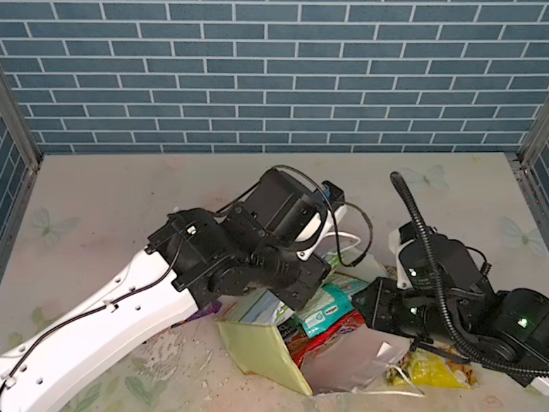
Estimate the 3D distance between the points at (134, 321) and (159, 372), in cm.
51.1
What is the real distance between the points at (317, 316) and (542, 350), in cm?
33.0
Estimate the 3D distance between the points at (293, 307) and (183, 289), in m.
0.197
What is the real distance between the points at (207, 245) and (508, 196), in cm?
94.6
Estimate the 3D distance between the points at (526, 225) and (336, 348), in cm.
54.5
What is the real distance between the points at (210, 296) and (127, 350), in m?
0.086
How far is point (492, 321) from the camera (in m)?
0.513
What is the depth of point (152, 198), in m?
1.156
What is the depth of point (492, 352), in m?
0.498
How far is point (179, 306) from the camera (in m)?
0.452
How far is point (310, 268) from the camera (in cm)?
60.5
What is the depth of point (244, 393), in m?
0.884
